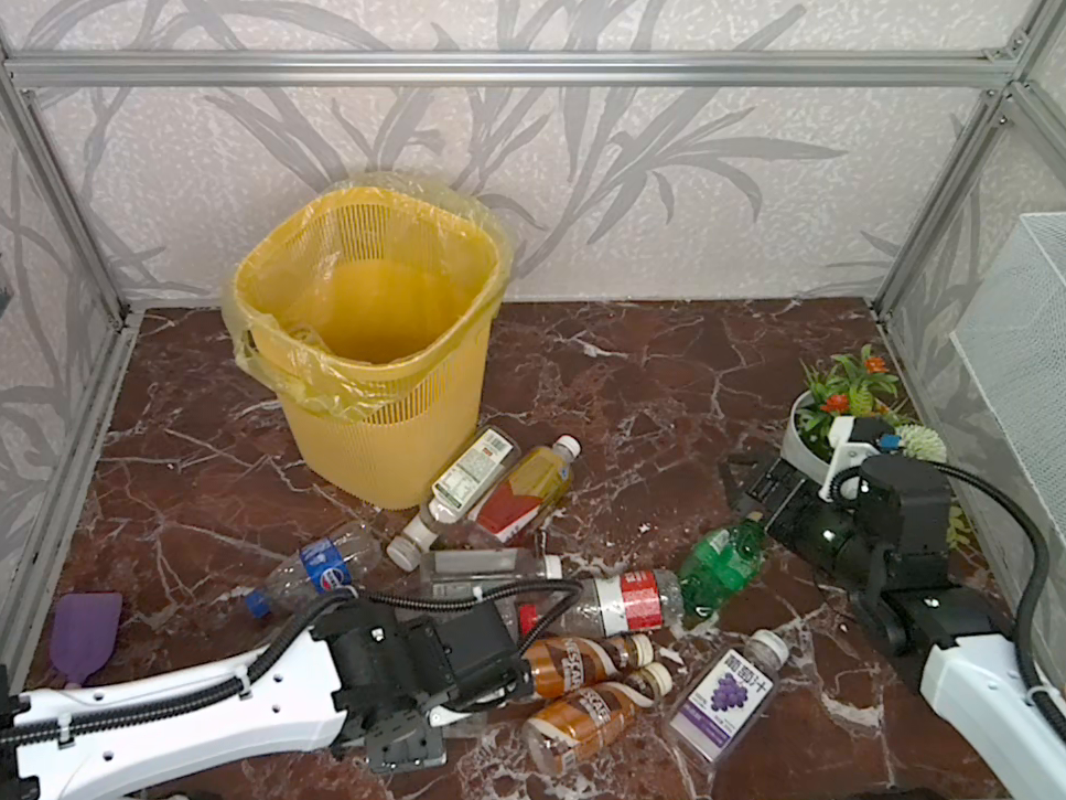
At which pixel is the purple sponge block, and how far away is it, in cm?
(82, 624), 91.2 cm
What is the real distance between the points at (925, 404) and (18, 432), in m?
1.24
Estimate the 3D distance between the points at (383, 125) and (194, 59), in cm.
23.5
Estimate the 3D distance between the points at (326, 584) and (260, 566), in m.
0.10
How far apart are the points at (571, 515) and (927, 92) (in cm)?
68.9
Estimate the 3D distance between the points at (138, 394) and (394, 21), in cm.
60.5
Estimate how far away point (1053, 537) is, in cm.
77.4
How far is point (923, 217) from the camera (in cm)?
113.5
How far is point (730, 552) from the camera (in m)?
0.94
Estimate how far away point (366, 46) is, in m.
0.96
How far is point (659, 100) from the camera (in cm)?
101.8
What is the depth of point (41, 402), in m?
1.08
